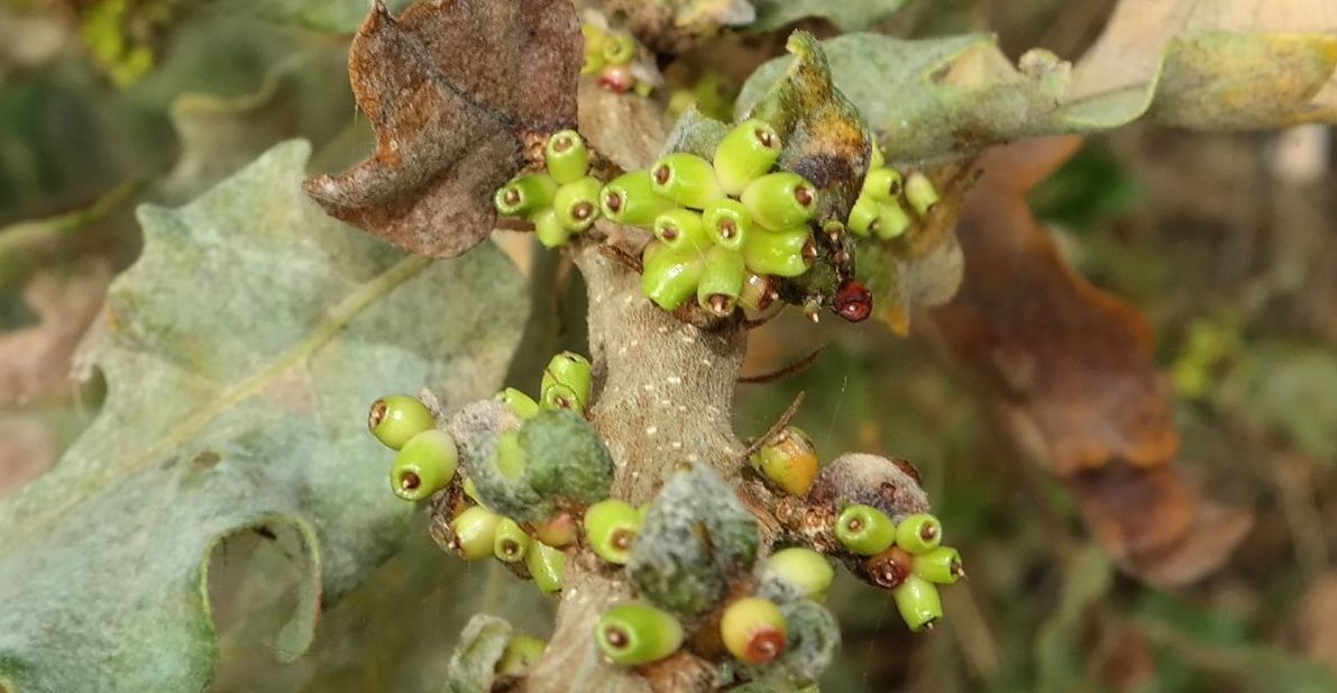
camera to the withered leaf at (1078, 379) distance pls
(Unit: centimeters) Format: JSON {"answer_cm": 23.0}
